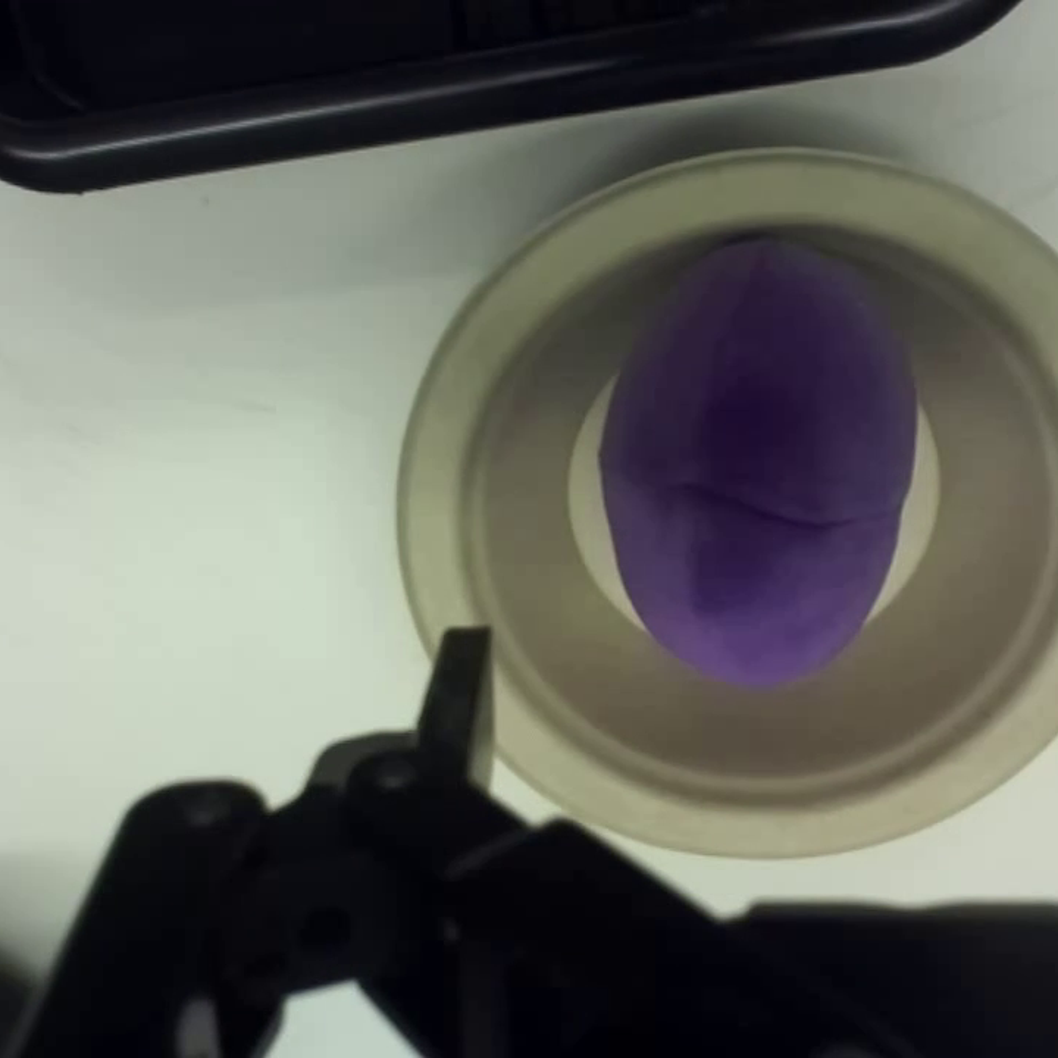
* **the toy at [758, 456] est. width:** 5.8 cm
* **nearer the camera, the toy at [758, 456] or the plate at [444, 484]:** the toy
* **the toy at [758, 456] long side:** 8.3 cm
